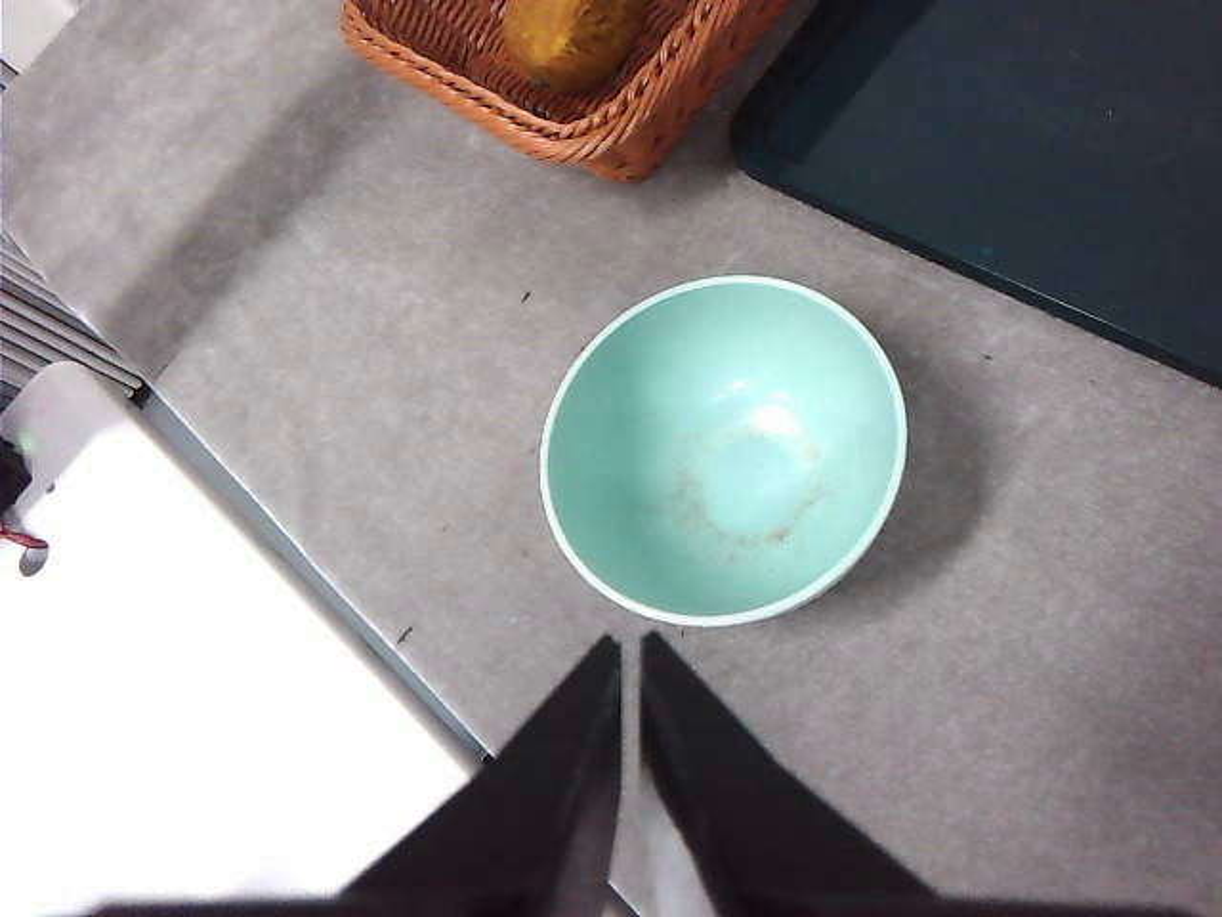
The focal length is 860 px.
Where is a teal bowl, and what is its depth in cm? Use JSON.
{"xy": [728, 430], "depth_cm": 33.2}
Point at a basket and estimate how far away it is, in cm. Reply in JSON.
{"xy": [443, 46], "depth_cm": 44.3}
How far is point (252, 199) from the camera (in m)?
0.48
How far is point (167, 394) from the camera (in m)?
0.45
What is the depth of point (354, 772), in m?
0.34
